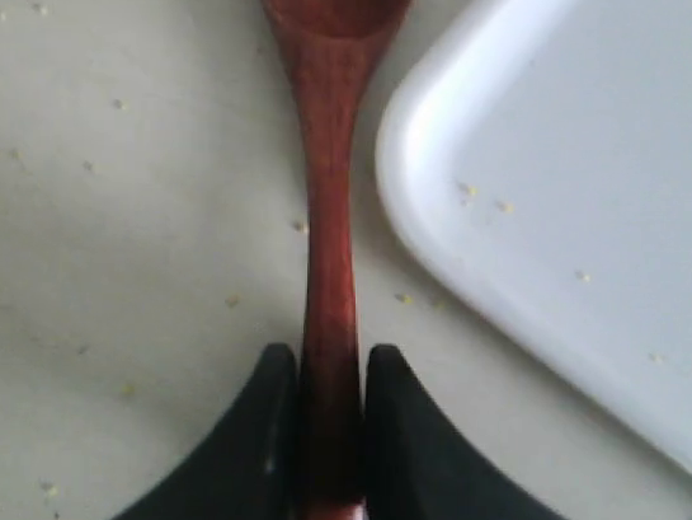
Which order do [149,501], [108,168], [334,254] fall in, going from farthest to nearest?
1. [108,168]
2. [334,254]
3. [149,501]

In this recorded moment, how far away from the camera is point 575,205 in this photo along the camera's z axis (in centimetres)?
14.6

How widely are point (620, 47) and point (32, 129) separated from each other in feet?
0.458

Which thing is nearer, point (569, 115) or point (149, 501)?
point (149, 501)

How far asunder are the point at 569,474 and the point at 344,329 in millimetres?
64

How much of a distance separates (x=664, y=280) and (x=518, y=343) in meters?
0.039

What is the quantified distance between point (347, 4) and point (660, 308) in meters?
0.096

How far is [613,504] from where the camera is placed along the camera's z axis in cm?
13.6

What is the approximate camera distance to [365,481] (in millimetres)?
110

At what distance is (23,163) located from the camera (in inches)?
5.29

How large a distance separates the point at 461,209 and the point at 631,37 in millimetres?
63

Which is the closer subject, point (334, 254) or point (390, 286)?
point (334, 254)

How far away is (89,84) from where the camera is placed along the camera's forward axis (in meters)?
0.139

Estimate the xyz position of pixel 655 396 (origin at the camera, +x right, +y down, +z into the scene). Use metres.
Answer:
(0.067, 0.029, 0.140)

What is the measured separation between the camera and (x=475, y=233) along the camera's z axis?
0.466 ft

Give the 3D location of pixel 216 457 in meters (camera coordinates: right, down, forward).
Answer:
(-0.016, 0.025, 0.080)

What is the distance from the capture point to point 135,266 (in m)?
0.133

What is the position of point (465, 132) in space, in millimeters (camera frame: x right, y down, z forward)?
(28, -30, 146)

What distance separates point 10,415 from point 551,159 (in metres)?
0.129

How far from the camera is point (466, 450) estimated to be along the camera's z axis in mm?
84

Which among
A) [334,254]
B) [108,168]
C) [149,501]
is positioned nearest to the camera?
[149,501]

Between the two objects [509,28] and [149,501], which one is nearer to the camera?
[149,501]

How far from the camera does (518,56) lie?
15.0cm
